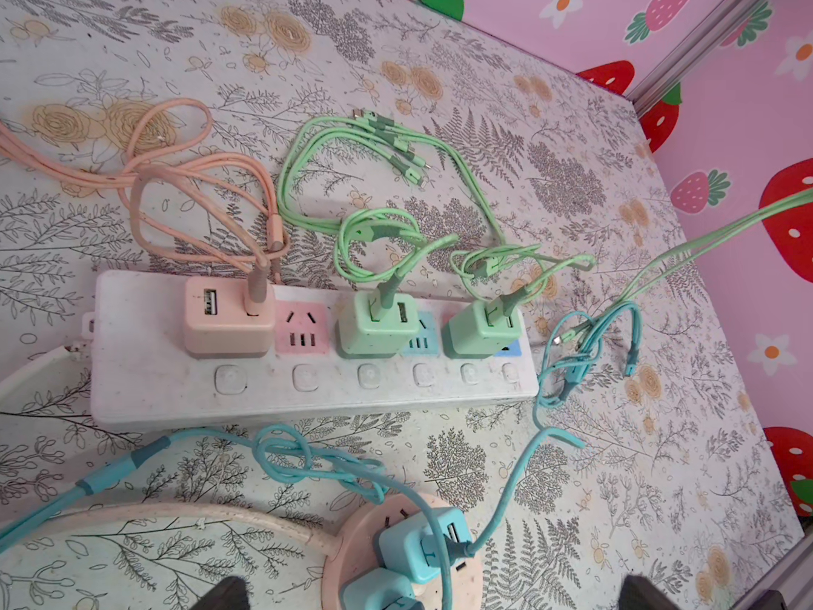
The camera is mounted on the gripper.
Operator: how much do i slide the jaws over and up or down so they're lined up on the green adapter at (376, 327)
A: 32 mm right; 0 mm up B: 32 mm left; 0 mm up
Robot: B
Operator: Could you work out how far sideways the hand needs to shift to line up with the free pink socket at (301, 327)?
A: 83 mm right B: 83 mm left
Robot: B
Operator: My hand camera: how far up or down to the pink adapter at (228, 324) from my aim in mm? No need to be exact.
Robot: 17 mm up.
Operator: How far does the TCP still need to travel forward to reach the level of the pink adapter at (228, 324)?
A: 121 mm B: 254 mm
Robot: A
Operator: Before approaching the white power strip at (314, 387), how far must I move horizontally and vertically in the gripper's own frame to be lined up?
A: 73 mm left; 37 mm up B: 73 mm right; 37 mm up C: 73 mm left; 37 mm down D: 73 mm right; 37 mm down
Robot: C
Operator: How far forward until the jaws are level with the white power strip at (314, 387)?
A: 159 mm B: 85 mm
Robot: A
